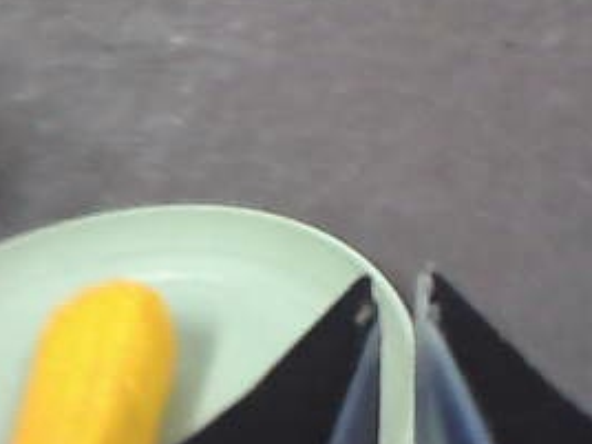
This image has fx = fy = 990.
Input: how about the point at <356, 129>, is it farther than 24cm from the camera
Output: Yes
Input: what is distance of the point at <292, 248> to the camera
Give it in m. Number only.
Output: 0.376
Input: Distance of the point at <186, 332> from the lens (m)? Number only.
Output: 0.373
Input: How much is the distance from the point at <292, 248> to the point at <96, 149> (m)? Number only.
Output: 0.158
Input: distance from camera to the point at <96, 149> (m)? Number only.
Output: 0.494
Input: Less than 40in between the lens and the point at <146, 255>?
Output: Yes
